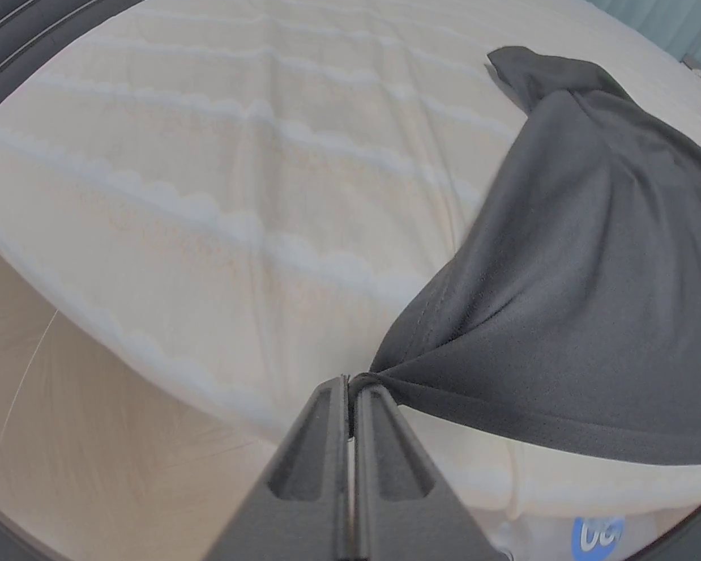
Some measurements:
- If I'm looking through this camera, how far away is point [253, 254]?
A: 28.6 centimetres
B: 13.7 centimetres
- B: 13.7 centimetres
- If I'm looking through this camera, how far away is point [531, 357]?
A: 33.3 centimetres
B: 12.4 centimetres
C: 20.4 centimetres
D: 54.6 centimetres
- B: 12.4 centimetres
- If I'm looking through this camera, how far away is point [138, 219]?
A: 53.5 centimetres
B: 13.7 centimetres
C: 6.9 centimetres
D: 27.1 centimetres
- B: 13.7 centimetres
- If I'm looking through this camera, how far away is point [230, 283]?
A: 26.1 centimetres
B: 13.2 centimetres
C: 6.7 centimetres
D: 51.7 centimetres
- B: 13.2 centimetres
- If I'm looking through this camera, how far away is point [300, 120]?
A: 17.2 centimetres
B: 34.9 centimetres
C: 8.5 centimetres
D: 4.2 centimetres
- A: 17.2 centimetres
- If I'm looking through this camera, how far away is point [346, 231]?
A: 14.7 centimetres
B: 41.7 centimetres
C: 8.8 centimetres
D: 24.8 centimetres
- A: 14.7 centimetres
- Give me the range from the camera to point [257, 55].
A: 9.6 centimetres
B: 19.9 centimetres
C: 41.3 centimetres
- B: 19.9 centimetres
